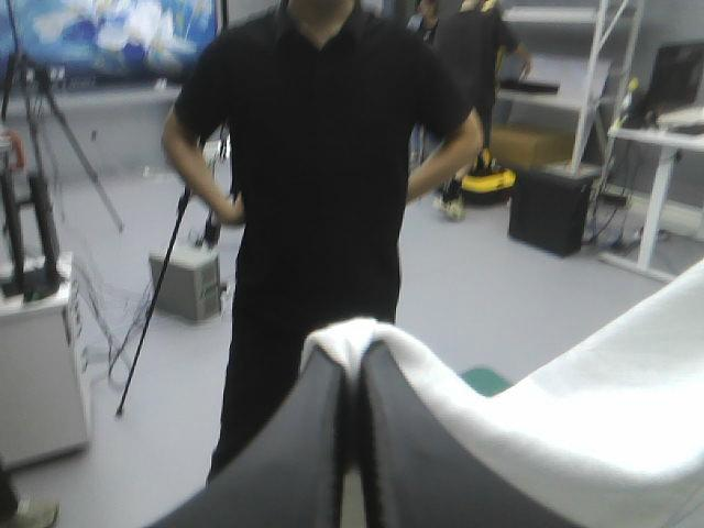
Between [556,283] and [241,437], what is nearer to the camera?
[241,437]

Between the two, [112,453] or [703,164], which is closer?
[112,453]

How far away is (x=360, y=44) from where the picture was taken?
110.9cm

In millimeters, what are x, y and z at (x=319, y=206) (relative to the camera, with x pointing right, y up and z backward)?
(-61, 67, -1173)

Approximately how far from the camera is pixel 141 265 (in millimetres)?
3421

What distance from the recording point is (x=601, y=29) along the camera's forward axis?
3927 millimetres

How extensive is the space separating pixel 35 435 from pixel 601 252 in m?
3.30

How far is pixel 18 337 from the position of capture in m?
1.84

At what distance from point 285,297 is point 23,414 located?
128.3 centimetres

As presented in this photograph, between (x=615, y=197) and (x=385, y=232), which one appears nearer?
(x=385, y=232)

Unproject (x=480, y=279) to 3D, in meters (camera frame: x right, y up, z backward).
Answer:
(0.792, -0.258, -3.254)

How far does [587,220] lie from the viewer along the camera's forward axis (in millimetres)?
4047

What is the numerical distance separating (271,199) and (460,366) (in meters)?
1.58

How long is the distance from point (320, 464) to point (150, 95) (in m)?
5.07

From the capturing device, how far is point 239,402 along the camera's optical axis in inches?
56.13

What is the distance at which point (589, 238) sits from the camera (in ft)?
12.64

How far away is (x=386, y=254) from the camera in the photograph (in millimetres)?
1279

